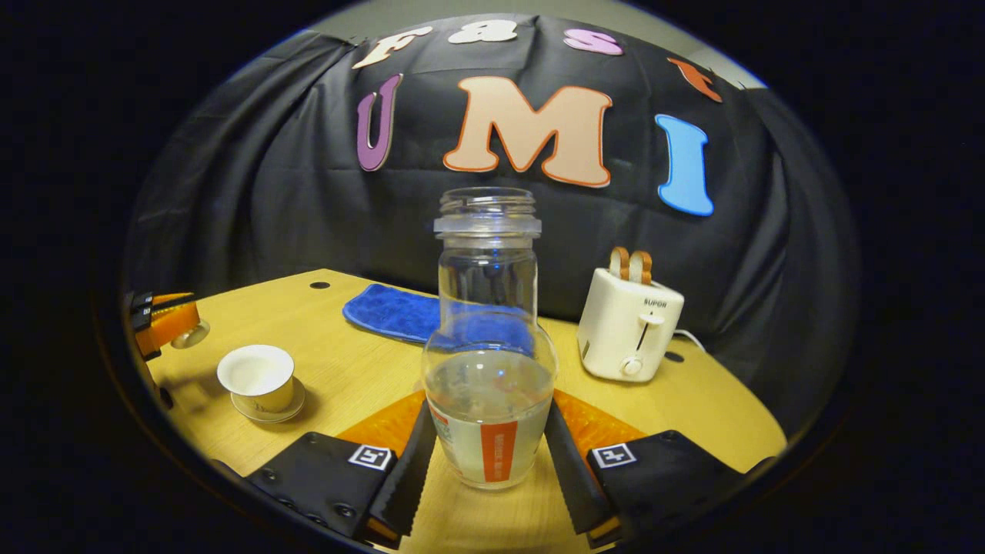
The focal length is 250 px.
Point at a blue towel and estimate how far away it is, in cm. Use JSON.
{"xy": [391, 312], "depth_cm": 40.2}
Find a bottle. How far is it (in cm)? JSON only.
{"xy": [490, 356], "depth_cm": 8.5}
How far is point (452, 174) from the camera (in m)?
0.493
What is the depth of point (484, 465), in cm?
9.0
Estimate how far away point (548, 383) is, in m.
0.092
